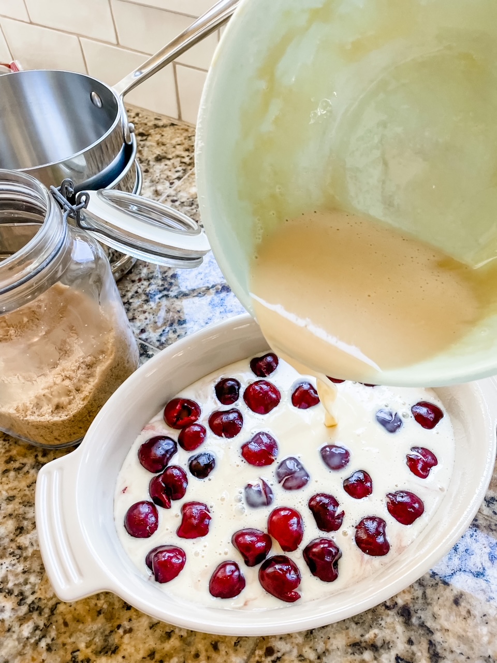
Compare the depth of the metal wire bail clasp and the baking dish handle near (64, 533); which is closer to the camera?
the baking dish handle
What's the actual width across the dark red cherry near (280, 578) (centimetres)? Roughly is fine.
roughly 2cm
What distance separates the dark red cherry near (280, 578) from the camera (centimetres)? Roughly is fine.
roughly 43cm
